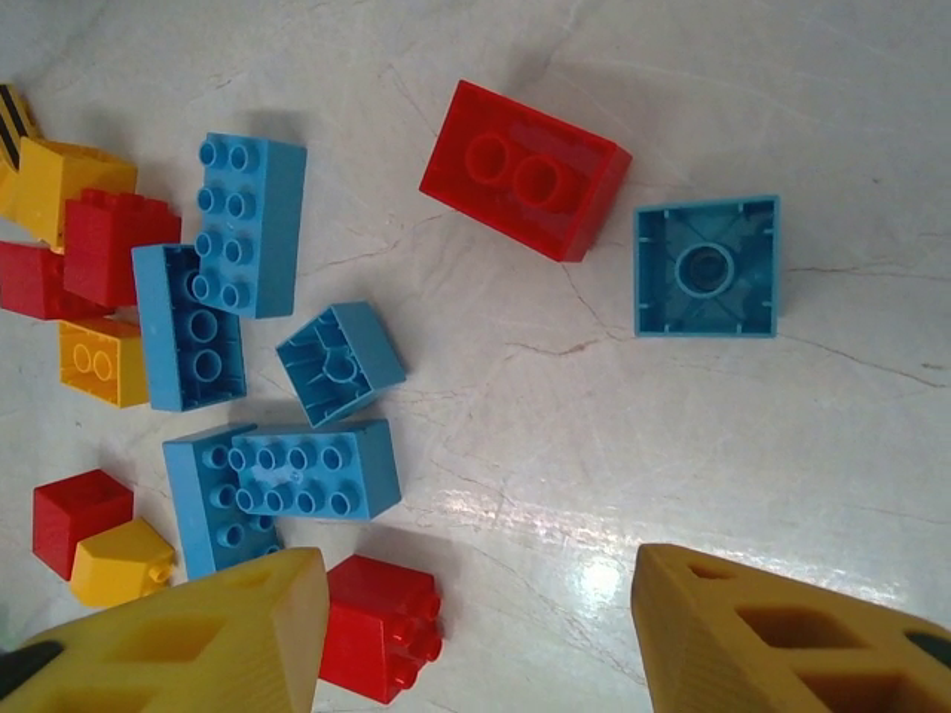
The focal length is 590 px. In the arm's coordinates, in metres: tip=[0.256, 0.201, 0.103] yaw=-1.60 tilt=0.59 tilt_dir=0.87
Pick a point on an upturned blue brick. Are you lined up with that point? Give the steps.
Upturned blue brick: at (706, 268)
Where the gripper would land: (619, 445)
Offset right in the picture ≈ 0.025 m
Offset up in the picture ≈ 0.051 m
Picture right, in the arm's axes = (cos(yaw), sin(yaw)) = (cos(-1.60), sin(-1.60)) = (-0.029, -1.000)
Picture up, in the arm's axes = (-sin(yaw), cos(yaw)) = (1.000, -0.029)
Move = offset right × picture right + offset up × picture up = 0.025 × (-0.029, -1.000) + 0.051 × (1.000, -0.029) = (0.050, -0.026) m
Target = tip + move = (0.256, 0.201) + (0.050, -0.026) = (0.306, 0.175) m
Length of the move = √(0.050² + (-0.026)²) = 0.056 m
Lined up (within 0.02 m)? 0.056 ≥ 0.02, so no
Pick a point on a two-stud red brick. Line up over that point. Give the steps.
Two-stud red brick: at (523, 168)
Where the gripper would land: (619, 445)
Offset right in the picture ≈ -0.020 m
Offset up in the picture ≈ 0.078 m
Picture right, in the arm's axes = (cos(yaw), sin(yaw)) = (cos(-1.60), sin(-1.60)) = (-0.029, -1.000)
Picture up, in the arm's axes = (-sin(yaw), cos(yaw)) = (1.000, -0.029)
Move = offset right × picture right + offset up × picture up = -0.020 × (-0.029, -1.000) + 0.078 × (1.000, -0.029) = (0.079, 0.018) m
Target = tip + move = (0.256, 0.201) + (0.079, 0.018) = (0.335, 0.219) m
Length of the move = √(0.079² + 0.018²) = 0.081 m
Lined up already (within 0.02 m)? 0.081 ≥ 0.02, so no
